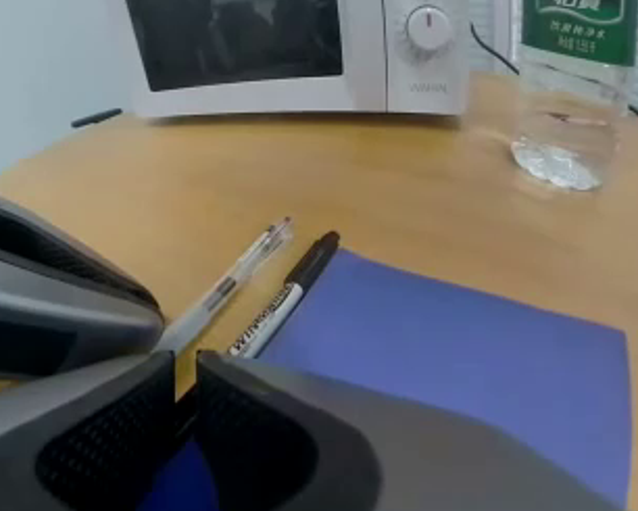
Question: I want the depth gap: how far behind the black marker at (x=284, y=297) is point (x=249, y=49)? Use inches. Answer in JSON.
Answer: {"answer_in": 5.6}

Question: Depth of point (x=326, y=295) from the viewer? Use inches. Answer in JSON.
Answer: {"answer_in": 6.4}

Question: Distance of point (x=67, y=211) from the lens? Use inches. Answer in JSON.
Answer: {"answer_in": 8.9}

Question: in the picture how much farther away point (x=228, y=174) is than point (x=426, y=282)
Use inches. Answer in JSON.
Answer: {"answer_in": 3.8}

